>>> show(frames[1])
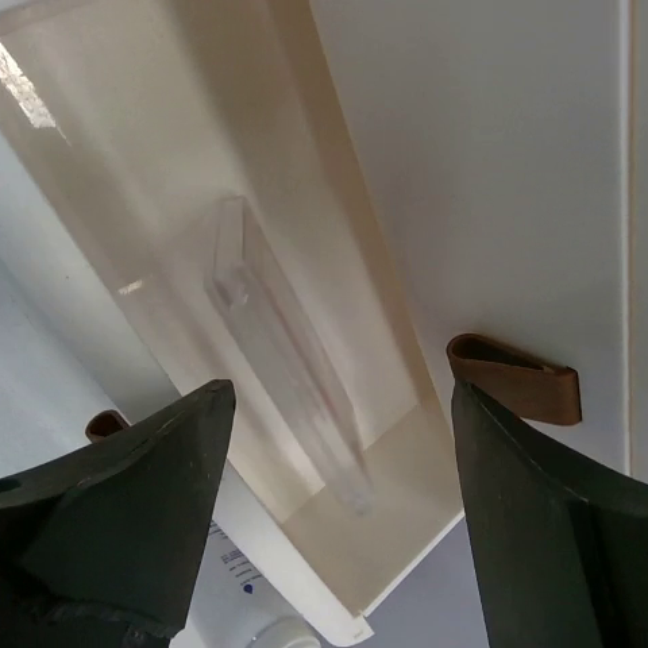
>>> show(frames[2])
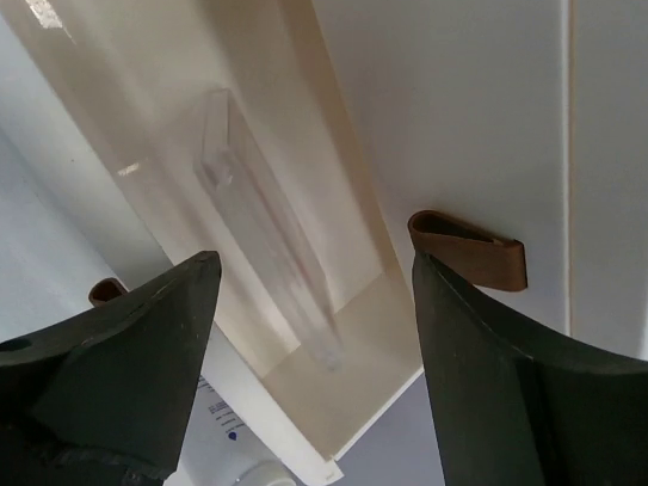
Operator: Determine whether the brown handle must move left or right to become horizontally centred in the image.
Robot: left
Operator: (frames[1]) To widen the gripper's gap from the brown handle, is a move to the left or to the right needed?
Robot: left
